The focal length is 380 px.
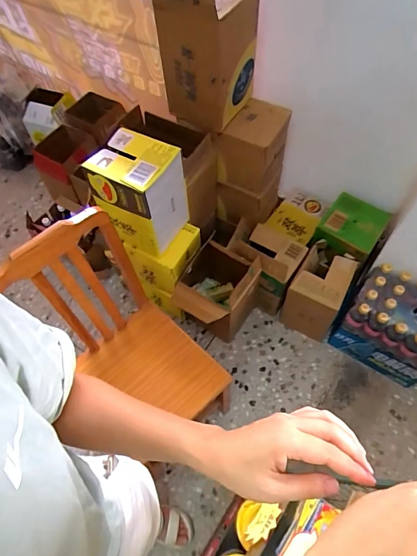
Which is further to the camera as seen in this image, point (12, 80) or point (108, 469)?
point (12, 80)

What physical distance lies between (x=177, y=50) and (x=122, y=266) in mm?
578

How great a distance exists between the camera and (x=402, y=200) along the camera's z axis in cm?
155.4

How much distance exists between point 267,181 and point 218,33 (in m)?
0.530

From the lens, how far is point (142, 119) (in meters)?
1.285

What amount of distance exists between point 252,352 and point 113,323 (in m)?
0.638

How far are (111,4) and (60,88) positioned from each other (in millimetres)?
677

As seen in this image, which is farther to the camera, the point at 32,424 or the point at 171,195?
the point at 171,195

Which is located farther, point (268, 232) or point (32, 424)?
point (268, 232)

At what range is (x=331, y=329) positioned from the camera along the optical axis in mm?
1461

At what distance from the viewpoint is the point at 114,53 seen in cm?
140.2

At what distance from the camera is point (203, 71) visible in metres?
1.014

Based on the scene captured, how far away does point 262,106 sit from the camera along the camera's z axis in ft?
3.983

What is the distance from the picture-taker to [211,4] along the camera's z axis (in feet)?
2.733

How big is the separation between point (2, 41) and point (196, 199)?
1.233 metres

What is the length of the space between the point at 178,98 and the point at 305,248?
26.33 inches

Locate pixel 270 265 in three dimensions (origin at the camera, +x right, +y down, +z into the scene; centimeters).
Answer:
(20.9, -4.1, 128.8)

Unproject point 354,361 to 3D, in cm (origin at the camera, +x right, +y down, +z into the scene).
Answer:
(56.9, 32.5, 148.1)

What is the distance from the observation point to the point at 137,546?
0.569m

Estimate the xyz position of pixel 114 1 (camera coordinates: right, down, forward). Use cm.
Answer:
(-29.3, -86.2, 118.9)

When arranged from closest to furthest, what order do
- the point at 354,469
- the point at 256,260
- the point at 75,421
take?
the point at 354,469
the point at 75,421
the point at 256,260

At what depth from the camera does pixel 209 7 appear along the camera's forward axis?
0.841 m

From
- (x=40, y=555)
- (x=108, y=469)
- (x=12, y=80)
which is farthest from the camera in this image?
(x=12, y=80)
